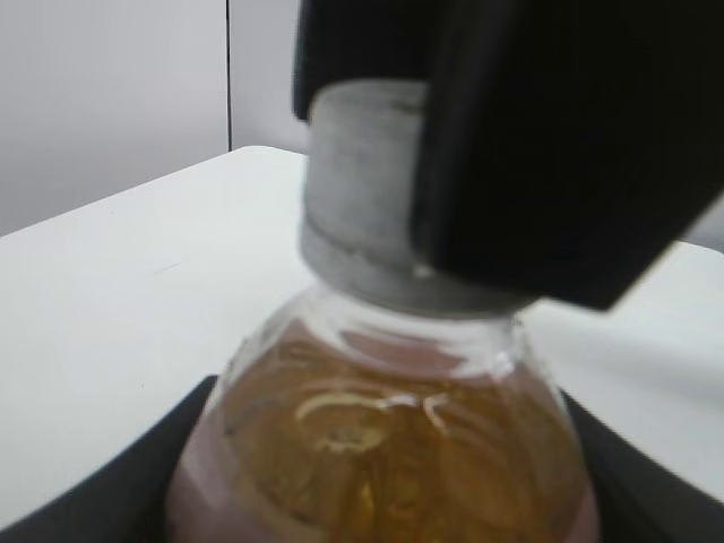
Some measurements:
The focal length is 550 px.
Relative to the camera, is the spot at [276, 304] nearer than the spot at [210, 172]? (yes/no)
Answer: yes
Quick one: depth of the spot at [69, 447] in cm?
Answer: about 23.5 centimetres
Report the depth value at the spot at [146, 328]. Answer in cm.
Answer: about 31.1 centimetres
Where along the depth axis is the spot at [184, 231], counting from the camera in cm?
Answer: about 41.9 centimetres
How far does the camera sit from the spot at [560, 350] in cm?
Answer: about 33.1 centimetres
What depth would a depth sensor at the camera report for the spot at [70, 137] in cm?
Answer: about 50.8 centimetres
